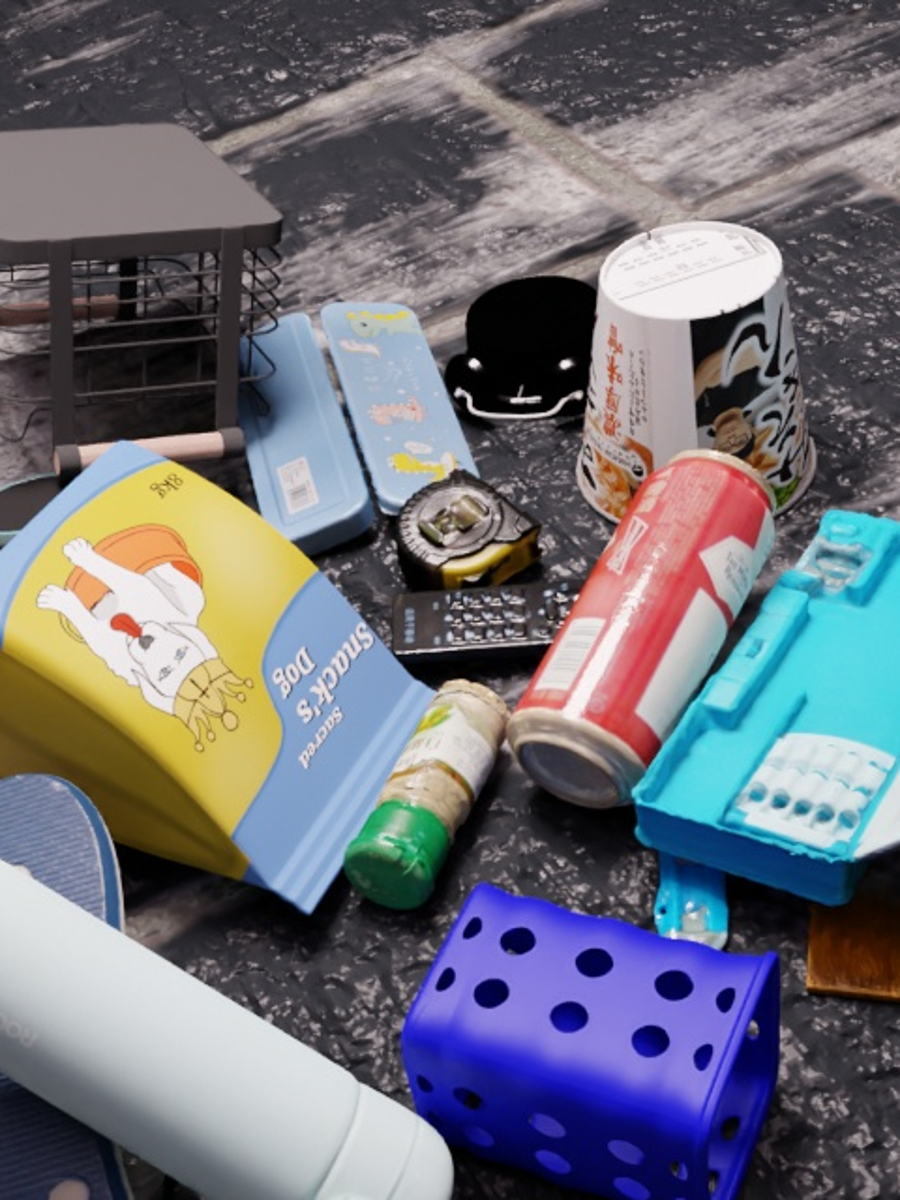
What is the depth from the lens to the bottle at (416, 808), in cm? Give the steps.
Edge pixels: (483, 684), (373, 903)
Actual size across the view ≈ 11.0 cm
Size in the image = √((483 − 373)² + (903 − 684)²) = 245 px
Focal length ≈ 1720 px
Depth = focal length × actual size ÷ size in the image = 1720 × 11.0 ÷ 245 = 77.2 cm
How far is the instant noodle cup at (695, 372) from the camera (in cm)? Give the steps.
Edge pixels: (621, 243), (619, 518)
Actual size across the view ≈ 14.1 cm
Size in the image = √((621 − 619)² + (518 − 243)²) = 275 px
Depth = focal length × actual size ÷ size in the image = 1720 × 14.1 ÷ 275 = 88.2 cm
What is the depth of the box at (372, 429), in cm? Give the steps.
Edge pixels: (287, 314), (370, 529)
Actual size across the view ≈ 13.4 cm
Size in the image = √((370 − 287)² + (529 − 314)²) = 230 px
Depth = focal length × actual size ÷ size in the image = 1720 × 13.4 ÷ 230 = 100.2 cm
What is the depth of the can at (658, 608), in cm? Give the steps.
Edge pixels: (739, 458), (554, 796)
Actual size across the view ≈ 17.4 cm
Size in the image = √((739 − 554)² + (796 − 458)²) = 385 px
Depth = focal length × actual size ÷ size in the image = 1720 × 17.4 ÷ 385 = 77.7 cm
